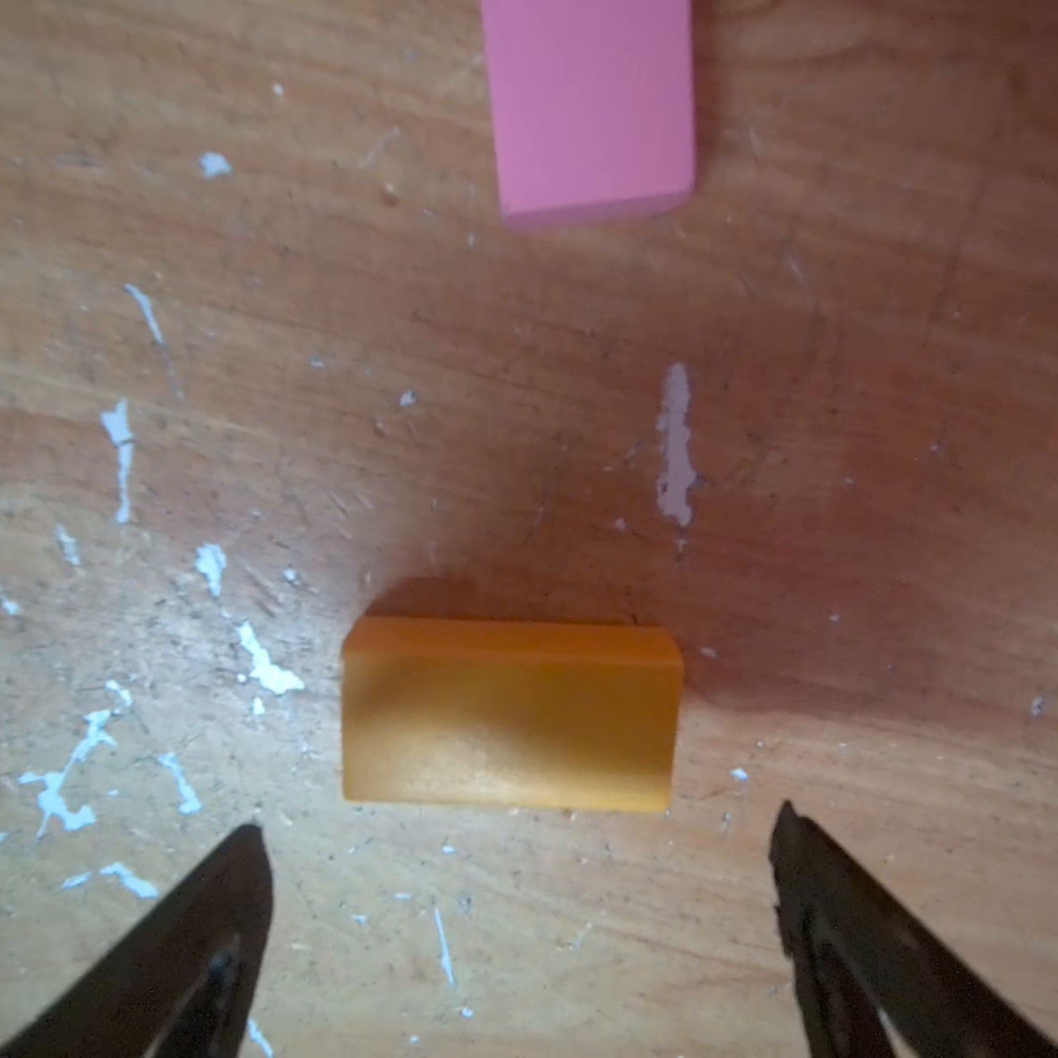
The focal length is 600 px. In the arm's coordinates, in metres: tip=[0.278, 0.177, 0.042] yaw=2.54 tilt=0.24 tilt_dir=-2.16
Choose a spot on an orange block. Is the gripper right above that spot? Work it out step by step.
Orange block: at (510, 714)
Going straight down, the gripper lands at: (528, 796)
Gap right in the image ~ -0.004 m
Gap up in the image ~ 0.016 m
Image right, in the arm's axes = (cos(yaw), sin(yaw)) = (cos(2.54), sin(2.54)) = (-0.824, 0.566)
Image up, in the arm's axes = (-sin(yaw), cos(yaw)) = (-0.566, -0.824)
Move = gap right * image right + gap up * image up = -0.004 * (-0.824, 0.566) + 0.016 * (-0.566, -0.824) = (-0.006, -0.015) m
Target = tip + move = (0.278, 0.177) + (-0.006, -0.015) = (0.272, 0.162) m
Length of the move = sqrt((-0.006)**2 + (-0.015)**2) = 0.016 m
Lined up (within 0.02 m)? 0.016 < 0.02, so yes
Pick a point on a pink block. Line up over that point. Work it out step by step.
Pink block: at (592, 100)
Going straight down, the gripper lands at: (528, 796)
Gap right in the image ~ 0.009 m
Gap up in the image ~ 0.108 m
Image right, in the arm's axes = (cos(yaw), sin(yaw)) = (cos(2.54), sin(2.54)) = (-0.824, 0.566)
Image up, in the arm's axes = (-sin(yaw), cos(yaw)) = (-0.566, -0.824)
Move = gap right * image right + gap up * image up = 0.009 * (-0.824, 0.566) + 0.108 * (-0.566, -0.824) = (-0.069, -0.084) m
Target = tip + move = (0.278, 0.177) + (-0.069, -0.084) = (0.209, 0.093) m
Length of the move = sqrt((-0.069)**2 + (-0.084)**2) = 0.109 m
Lined up to begin with (within 0.02 m)? 0.109 >= 0.02, so no
